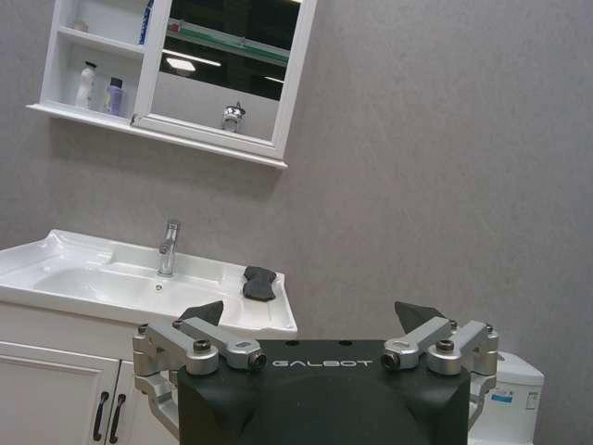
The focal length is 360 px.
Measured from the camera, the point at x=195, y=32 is 43 in away.
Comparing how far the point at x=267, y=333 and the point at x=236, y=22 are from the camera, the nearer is the point at x=267, y=333.
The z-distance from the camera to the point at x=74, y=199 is 47 in.
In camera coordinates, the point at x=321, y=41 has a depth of 48 in.
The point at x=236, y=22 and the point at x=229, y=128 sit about 12 in from each other.
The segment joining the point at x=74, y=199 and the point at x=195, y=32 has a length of 26 in.
